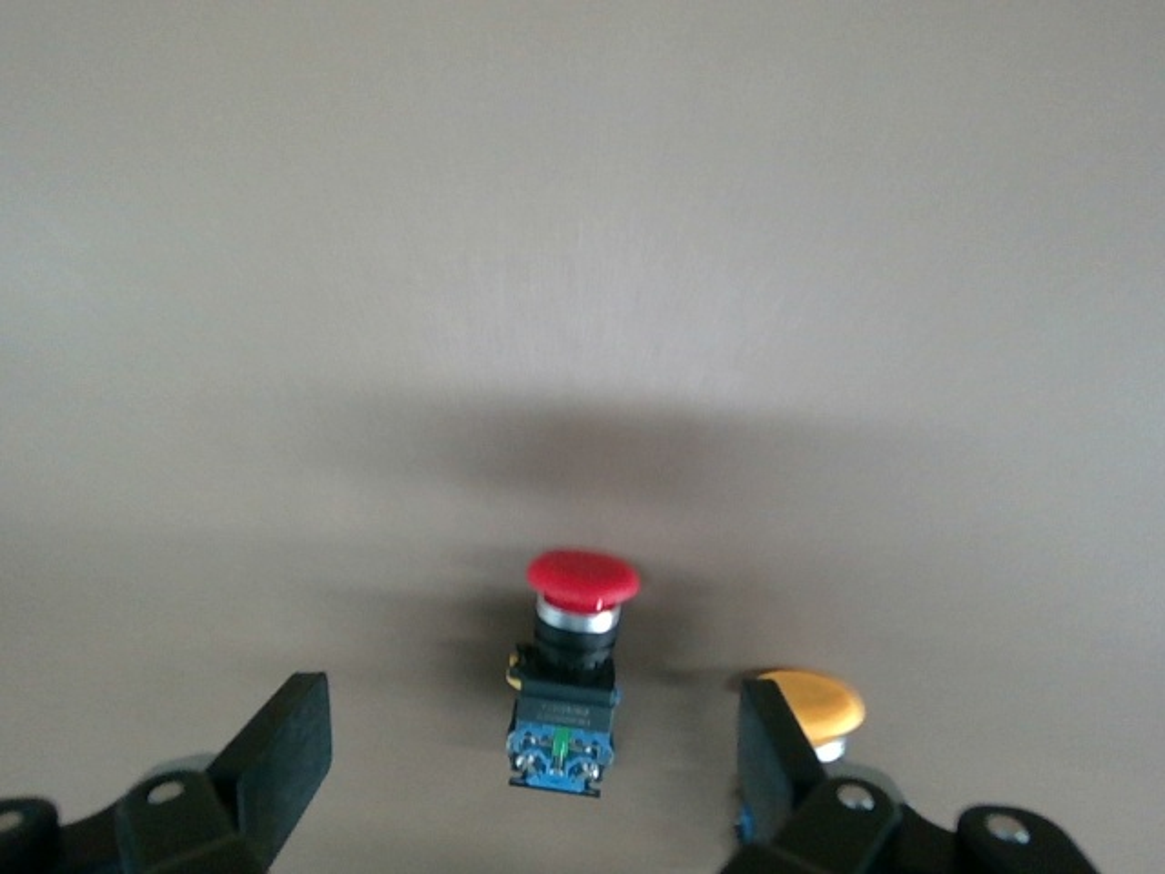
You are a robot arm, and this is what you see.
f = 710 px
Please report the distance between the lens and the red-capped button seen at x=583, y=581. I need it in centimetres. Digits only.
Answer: 21.6
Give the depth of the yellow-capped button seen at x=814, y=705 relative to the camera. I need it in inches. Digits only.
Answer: 8.9
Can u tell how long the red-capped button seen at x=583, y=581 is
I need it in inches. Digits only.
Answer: 1.4
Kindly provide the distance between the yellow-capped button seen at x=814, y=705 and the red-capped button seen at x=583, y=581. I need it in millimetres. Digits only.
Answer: 87
